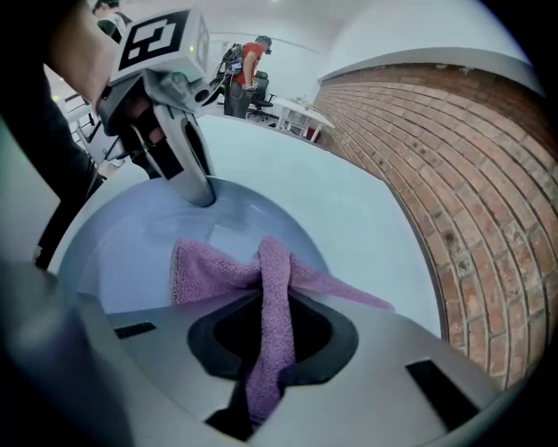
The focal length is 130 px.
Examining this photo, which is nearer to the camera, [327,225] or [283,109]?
[327,225]

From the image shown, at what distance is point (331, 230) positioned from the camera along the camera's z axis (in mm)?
192

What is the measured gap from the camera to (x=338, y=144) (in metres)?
1.05

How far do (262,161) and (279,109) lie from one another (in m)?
3.44

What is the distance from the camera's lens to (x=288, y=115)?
3.407 feet

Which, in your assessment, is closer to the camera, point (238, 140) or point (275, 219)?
point (275, 219)

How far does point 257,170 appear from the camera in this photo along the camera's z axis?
0.22 m

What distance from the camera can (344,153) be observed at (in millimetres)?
921

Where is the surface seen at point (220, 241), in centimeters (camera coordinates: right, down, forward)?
(-5.8, 2.0, 12.5)

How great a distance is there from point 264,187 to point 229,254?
4.80 inches

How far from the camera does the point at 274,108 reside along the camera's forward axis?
8.463 feet

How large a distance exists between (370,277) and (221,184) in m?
0.23

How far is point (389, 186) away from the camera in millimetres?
450

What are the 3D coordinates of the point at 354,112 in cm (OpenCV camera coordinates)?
(67.1, -96.1, 86.5)

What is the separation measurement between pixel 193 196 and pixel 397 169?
0.75 m

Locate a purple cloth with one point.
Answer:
(214, 272)

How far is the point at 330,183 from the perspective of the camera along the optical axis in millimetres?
274

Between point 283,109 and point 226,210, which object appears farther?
point 283,109
